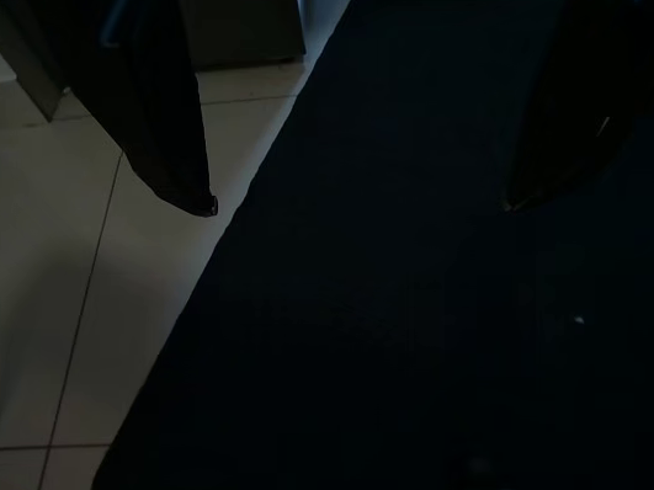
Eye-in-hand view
Is point 35,435 farther from the camera than point 25,155, or is it the other way around? Tell me briefly. When point 35,435 and point 25,155 are compared by camera distance, the farther is point 25,155.
How far do you reckon point 79,246 is from point 420,355? Roughly is fine. Tell me briefly. Point 79,246 and point 420,355 are 56 cm apart.
Does the camera see point 42,456 at a greater distance than point 323,108? No
I want to know how far point 27,100 is from the camera. Roughly is fine. Tell me briefly. Looking through the camera, point 27,100 is about 90 cm away.
Find the distance between point 79,246 and the camera. Roughly is fine. Tell me briefly. The camera is separated from point 79,246 by 79 cm.
Compute the norm of the vector from point 35,435 to point 25,155. Roughly is fine. Tell me briefly. A string stretched from point 35,435 to point 25,155 would measure 53 cm.
Tell me how far into the scene point 420,355 sits, measured from the camera. Roughly is fine. Tell me briefly. Point 420,355 is at a depth of 63 cm.
dist point 42,456 to point 323,108? Roughly is fine. Tell me briefly. Measured in 3D, the distance from point 42,456 to point 323,108 is 69 cm.
